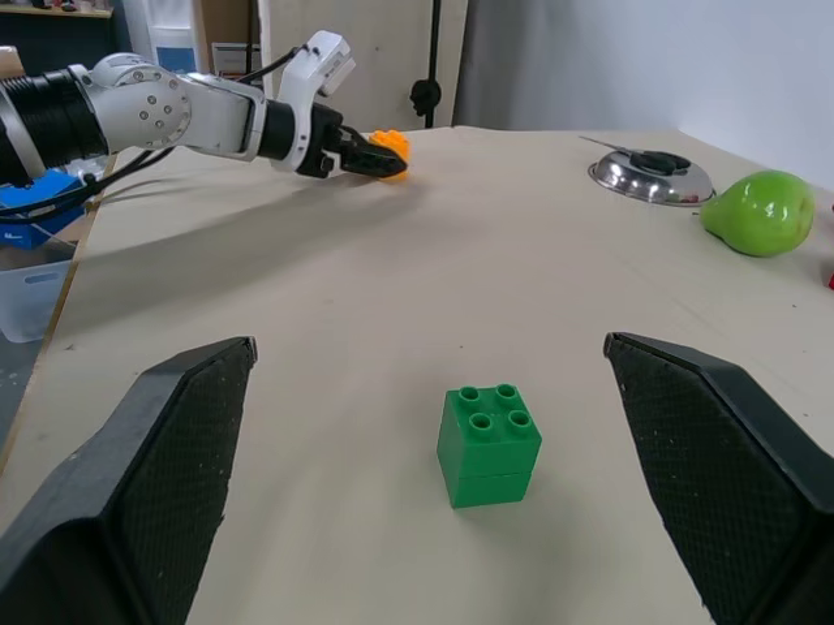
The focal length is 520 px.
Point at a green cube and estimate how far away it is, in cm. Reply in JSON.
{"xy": [490, 439], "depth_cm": 19.9}
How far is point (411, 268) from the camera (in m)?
0.375
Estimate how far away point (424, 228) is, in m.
0.437
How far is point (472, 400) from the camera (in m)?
0.210
